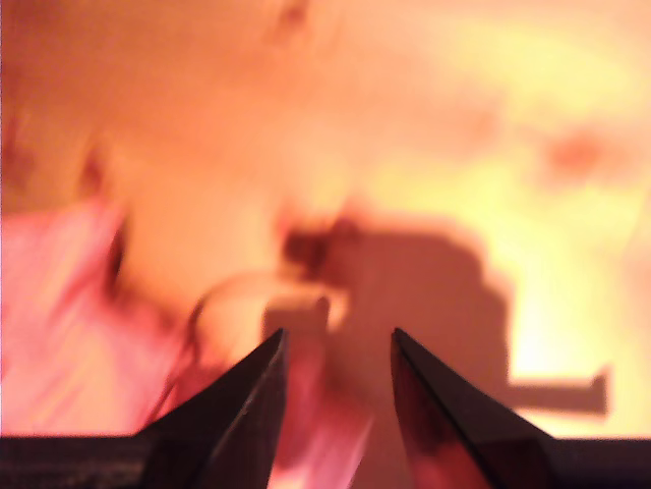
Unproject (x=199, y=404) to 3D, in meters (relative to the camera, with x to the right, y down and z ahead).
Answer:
(-0.025, 0.031, 0.089)

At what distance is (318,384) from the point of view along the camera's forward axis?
8.54 inches

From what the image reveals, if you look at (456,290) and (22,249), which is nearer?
(456,290)

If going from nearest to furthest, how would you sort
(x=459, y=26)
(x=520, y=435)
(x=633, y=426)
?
1. (x=520, y=435)
2. (x=633, y=426)
3. (x=459, y=26)

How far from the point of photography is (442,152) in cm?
22.5

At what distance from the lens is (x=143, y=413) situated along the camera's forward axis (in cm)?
23.3

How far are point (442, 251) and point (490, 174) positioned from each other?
4.3cm

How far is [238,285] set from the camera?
9.20 inches

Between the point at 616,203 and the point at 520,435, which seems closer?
the point at 520,435

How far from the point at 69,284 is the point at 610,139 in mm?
281

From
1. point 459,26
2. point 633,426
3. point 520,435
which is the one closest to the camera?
point 520,435

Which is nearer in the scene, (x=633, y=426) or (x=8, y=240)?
(x=633, y=426)

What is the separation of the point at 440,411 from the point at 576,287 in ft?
0.466

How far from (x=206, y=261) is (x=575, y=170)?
182 millimetres

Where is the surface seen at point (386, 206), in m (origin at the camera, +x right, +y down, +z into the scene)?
(0.027, -0.019, 0.225)

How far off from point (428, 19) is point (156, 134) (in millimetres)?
159

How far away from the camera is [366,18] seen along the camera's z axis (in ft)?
0.814

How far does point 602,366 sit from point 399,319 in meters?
0.085

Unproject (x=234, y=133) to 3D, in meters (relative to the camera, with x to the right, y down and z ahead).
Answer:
(-0.052, -0.060, 0.250)

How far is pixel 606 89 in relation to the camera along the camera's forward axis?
8.45 inches

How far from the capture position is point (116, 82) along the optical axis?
273 millimetres

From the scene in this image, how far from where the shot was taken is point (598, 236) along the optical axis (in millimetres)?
203

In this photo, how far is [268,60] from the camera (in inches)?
10.04
